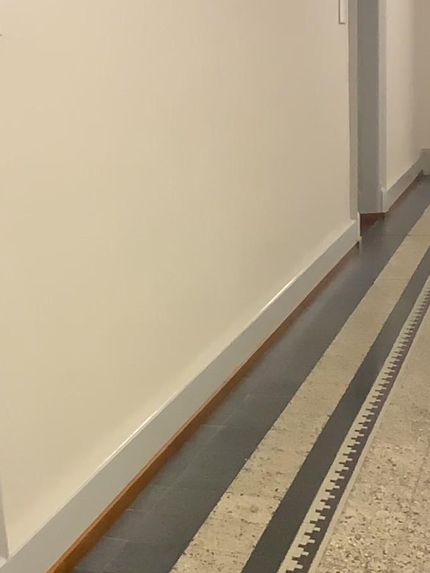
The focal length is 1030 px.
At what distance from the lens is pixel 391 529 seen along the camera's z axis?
10.4 feet

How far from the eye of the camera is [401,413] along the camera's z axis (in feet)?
13.5

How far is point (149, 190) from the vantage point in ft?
12.2

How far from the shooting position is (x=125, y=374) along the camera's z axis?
3562 millimetres

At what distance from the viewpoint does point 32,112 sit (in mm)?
2854

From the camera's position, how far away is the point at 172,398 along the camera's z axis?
158 inches

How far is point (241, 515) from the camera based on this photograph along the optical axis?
3327 millimetres

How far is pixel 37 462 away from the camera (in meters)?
2.93

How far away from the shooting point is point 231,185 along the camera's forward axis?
4.64 m
